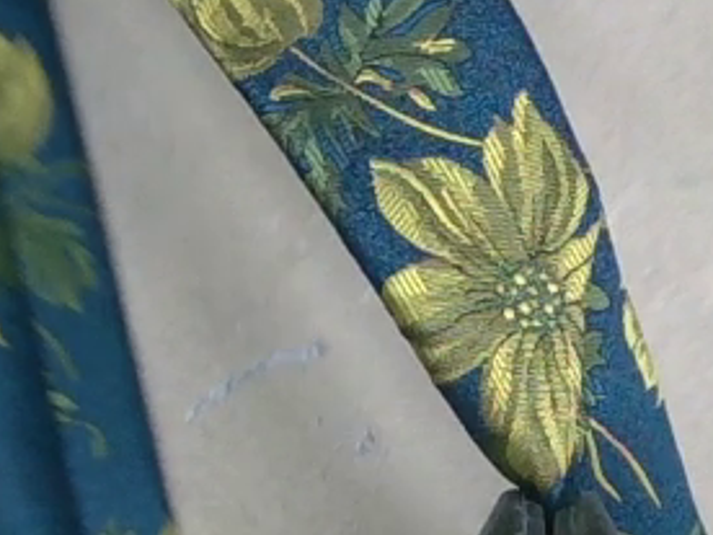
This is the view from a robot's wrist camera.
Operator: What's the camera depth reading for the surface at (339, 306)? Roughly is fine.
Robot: 223mm
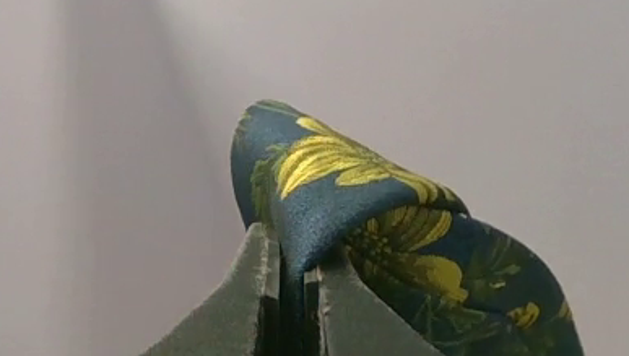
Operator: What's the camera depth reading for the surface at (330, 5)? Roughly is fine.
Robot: 775mm
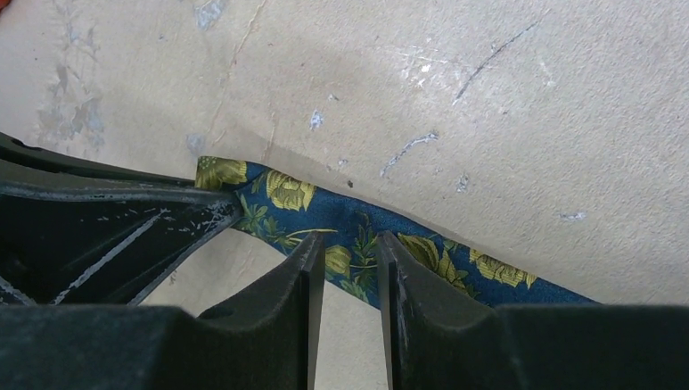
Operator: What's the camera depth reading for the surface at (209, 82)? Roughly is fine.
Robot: 205mm
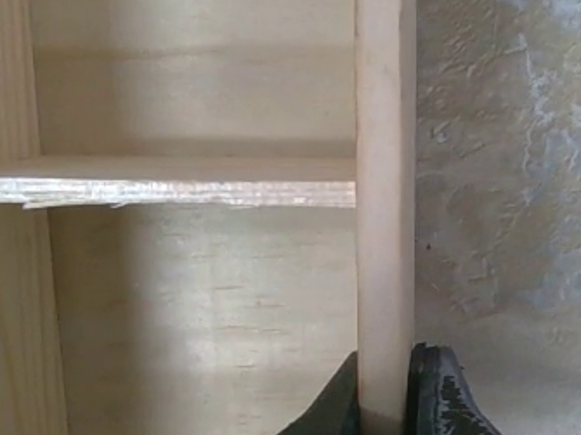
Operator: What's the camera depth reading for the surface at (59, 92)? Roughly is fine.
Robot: 174mm
